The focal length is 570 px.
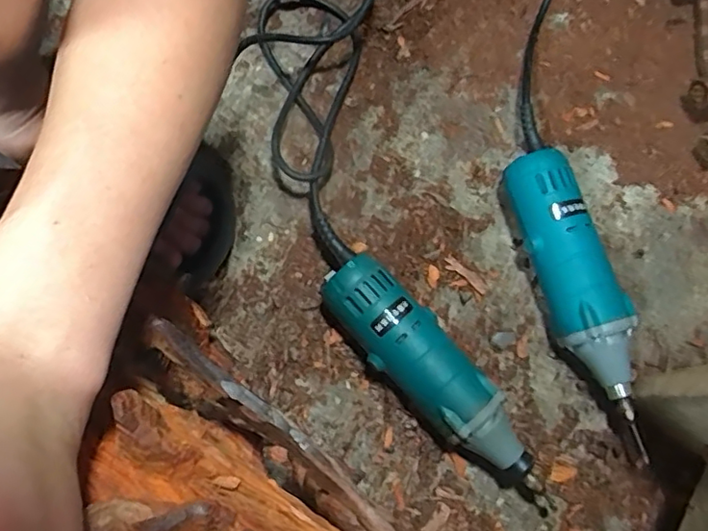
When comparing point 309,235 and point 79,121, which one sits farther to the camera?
point 309,235

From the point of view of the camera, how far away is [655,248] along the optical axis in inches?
18.55

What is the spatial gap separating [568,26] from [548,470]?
38.4 centimetres

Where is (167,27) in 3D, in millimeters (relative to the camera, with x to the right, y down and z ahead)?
(-75, -96, 229)

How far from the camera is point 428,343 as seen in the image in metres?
0.41

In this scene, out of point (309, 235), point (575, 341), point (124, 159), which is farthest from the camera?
point (309, 235)

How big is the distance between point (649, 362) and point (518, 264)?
0.13m

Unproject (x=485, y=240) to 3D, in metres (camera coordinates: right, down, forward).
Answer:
(0.109, -0.020, 0.473)

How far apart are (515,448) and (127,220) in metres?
0.31

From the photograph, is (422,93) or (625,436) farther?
(422,93)

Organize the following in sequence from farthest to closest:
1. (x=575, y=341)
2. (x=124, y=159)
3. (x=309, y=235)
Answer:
(x=309, y=235) → (x=575, y=341) → (x=124, y=159)

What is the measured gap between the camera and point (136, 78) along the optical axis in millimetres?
223

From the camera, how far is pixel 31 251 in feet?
0.62

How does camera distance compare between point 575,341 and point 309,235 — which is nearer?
point 575,341

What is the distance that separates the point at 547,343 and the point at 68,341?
0.37 m

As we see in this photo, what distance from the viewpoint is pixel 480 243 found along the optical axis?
0.47 m

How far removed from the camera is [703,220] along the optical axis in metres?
0.47

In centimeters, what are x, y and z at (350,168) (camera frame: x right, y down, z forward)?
(-0.3, -8.3, 48.7)

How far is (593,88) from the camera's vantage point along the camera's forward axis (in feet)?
1.64

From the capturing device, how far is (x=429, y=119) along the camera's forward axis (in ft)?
1.64

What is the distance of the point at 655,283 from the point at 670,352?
5.6 centimetres

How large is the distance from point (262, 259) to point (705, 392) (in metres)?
0.33

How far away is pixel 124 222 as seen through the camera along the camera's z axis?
0.687ft
